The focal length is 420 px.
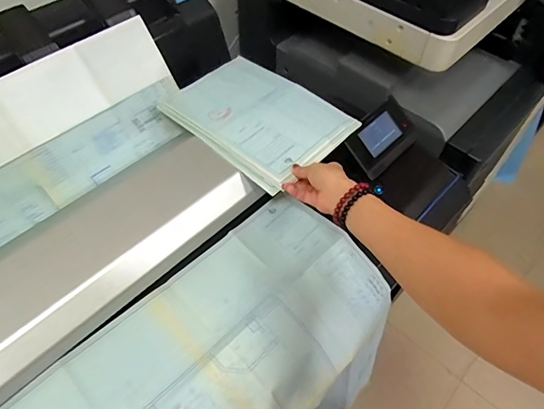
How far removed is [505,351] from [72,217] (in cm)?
66.6

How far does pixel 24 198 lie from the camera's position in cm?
69.5

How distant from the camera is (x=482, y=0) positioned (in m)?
0.856

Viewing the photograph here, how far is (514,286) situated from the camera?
1.228 ft

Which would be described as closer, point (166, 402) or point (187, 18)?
point (166, 402)

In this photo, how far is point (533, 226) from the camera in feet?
6.568

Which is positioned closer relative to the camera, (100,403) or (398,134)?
(100,403)

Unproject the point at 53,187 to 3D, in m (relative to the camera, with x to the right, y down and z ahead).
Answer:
(-0.374, -0.029, 0.718)

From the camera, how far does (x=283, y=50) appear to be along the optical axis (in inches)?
45.41

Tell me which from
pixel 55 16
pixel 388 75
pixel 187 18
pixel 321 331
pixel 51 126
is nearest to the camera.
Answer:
pixel 321 331

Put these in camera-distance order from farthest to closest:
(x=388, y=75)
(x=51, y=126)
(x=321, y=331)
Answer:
1. (x=388, y=75)
2. (x=51, y=126)
3. (x=321, y=331)

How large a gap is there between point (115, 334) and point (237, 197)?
27.0cm

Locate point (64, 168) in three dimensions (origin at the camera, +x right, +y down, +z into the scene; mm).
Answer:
(-358, -63, 724)

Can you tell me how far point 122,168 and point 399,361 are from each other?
105.9cm

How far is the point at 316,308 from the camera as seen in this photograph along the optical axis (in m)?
0.621

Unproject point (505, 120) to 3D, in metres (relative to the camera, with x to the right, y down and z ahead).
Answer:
(0.656, -0.236, 1.175)

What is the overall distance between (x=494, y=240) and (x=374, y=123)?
5.323 feet

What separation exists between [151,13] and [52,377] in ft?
2.253

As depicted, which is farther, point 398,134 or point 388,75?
point 388,75

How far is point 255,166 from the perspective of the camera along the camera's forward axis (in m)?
0.670

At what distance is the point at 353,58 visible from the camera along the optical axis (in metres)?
1.022

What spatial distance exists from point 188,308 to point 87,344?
0.146 m

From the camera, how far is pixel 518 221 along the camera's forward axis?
2.017 metres
